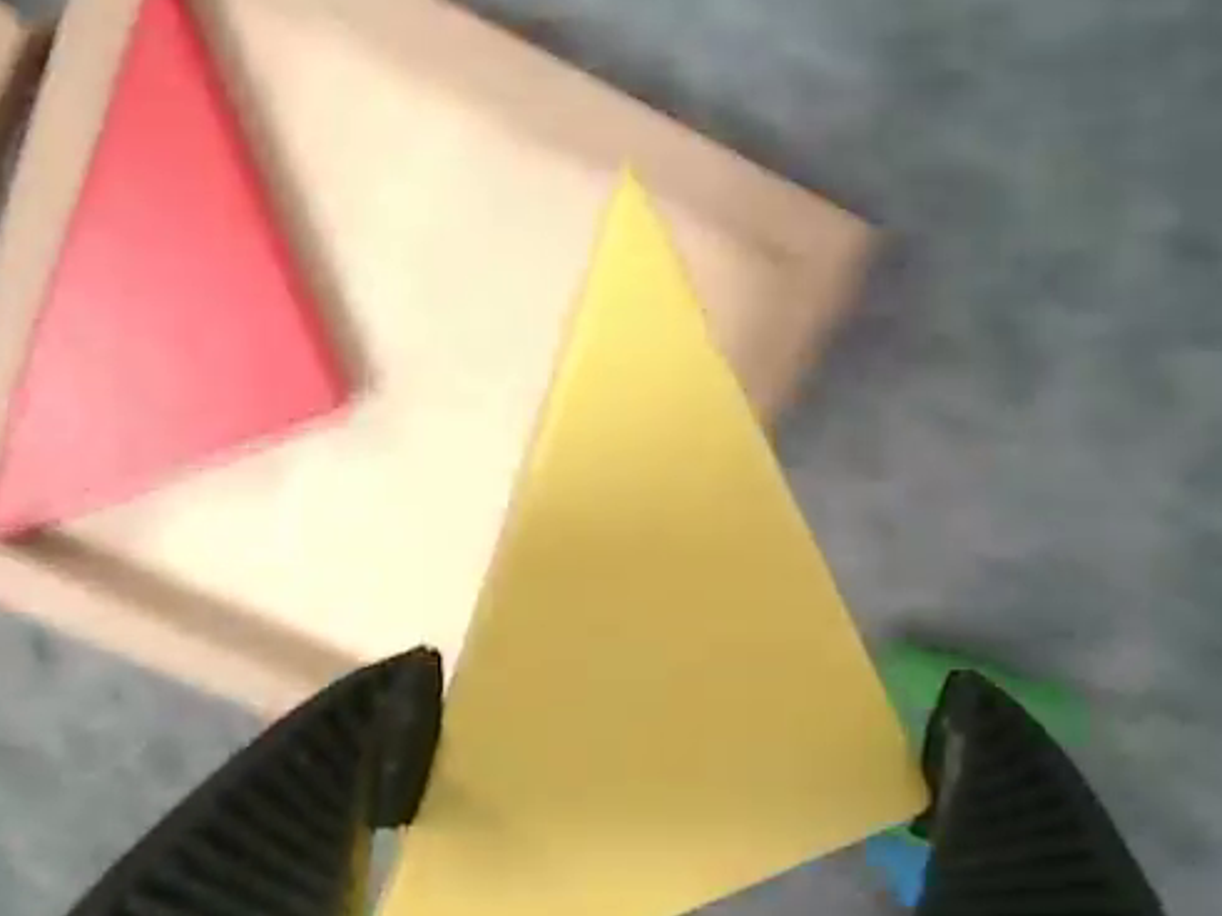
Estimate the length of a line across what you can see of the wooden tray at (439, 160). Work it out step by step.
Actual size ≈ 12.2 cm
Edges: (227, 696), (504, 35)
Size in pixels = √((504 − 227)² + (696 − 35)²) = 717 px
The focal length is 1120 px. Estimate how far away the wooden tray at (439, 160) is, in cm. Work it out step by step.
Depth = focal length × actual size / size in pixels = 1120 × 12.2 / 717 = 19.1 cm
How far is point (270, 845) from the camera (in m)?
0.095
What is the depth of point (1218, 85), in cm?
17.9
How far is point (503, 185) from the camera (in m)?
0.181
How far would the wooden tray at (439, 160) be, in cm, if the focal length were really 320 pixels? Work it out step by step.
Depth = focal length × actual size / size in pixels = 320 × 12.2 / 717 = 5.4 cm
